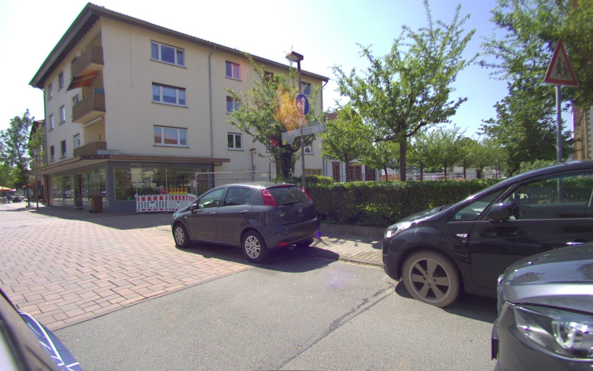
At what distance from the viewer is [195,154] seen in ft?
74.8

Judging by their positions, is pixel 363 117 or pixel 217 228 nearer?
pixel 217 228

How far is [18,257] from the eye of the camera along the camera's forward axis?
6875 mm

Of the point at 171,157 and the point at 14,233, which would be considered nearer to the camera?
the point at 14,233

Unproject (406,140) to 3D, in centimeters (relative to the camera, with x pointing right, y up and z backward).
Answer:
(265, 97, -710)

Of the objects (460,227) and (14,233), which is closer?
(460,227)

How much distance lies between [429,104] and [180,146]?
751 inches

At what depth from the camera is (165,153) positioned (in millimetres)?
21361

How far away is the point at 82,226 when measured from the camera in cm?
1233

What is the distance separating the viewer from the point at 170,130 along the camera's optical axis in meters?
21.8

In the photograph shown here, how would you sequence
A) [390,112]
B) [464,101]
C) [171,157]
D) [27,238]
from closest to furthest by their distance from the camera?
[464,101]
[390,112]
[27,238]
[171,157]

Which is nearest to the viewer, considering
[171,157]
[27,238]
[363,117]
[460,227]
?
[460,227]

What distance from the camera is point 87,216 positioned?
17.7 metres

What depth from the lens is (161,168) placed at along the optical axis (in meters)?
21.1

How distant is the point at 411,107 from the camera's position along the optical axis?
7.68 meters

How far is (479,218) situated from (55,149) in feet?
111

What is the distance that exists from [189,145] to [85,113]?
21.5 feet

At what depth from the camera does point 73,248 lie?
7.69 m

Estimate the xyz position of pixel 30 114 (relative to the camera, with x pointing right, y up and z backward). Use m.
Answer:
(-25.63, 6.66, -30.15)

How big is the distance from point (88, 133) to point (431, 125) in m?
23.6

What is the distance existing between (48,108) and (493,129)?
4739 cm

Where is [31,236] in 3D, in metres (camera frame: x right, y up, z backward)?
(-8.11, -1.58, -9.59)

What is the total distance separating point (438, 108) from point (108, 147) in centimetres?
1886
